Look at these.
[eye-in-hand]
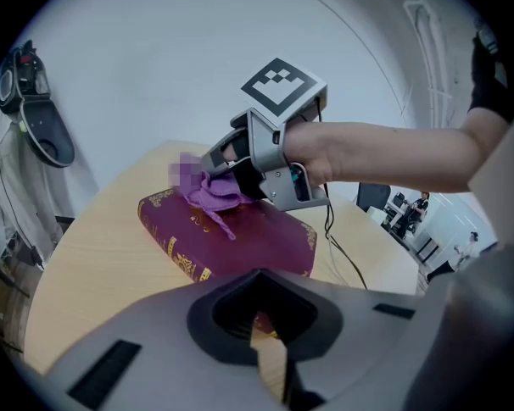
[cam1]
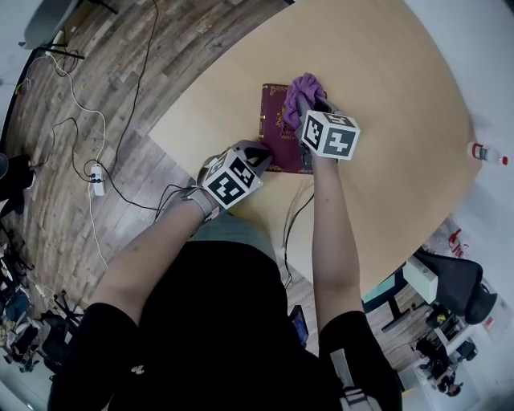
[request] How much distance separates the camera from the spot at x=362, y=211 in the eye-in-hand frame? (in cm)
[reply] 58.9
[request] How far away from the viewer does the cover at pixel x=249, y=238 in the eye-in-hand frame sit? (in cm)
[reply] 14.3
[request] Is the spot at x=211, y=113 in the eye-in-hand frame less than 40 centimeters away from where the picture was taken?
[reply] Nope
